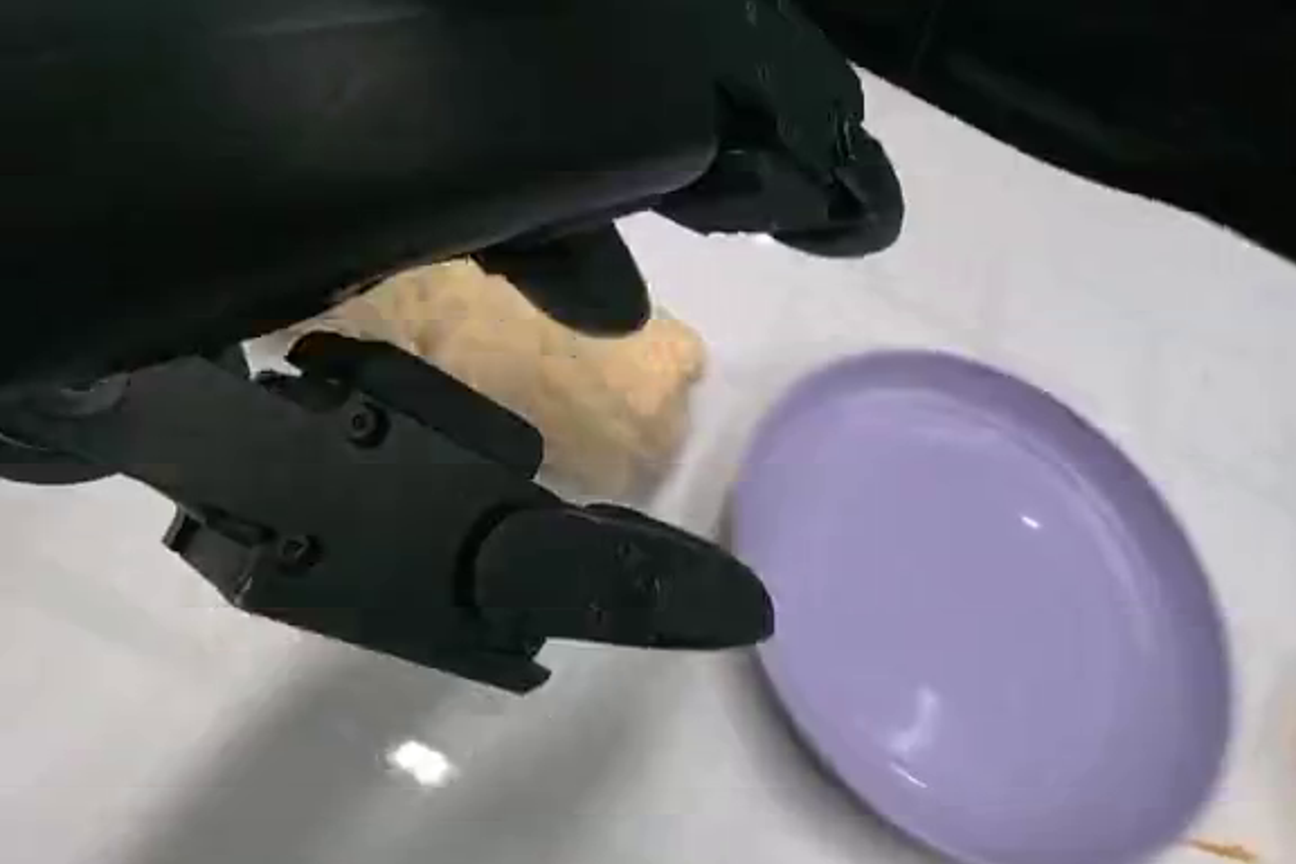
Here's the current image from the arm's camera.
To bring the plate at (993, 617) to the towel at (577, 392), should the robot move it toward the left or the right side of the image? left
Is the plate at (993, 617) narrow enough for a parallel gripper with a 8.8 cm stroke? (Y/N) N
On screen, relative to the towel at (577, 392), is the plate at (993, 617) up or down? down
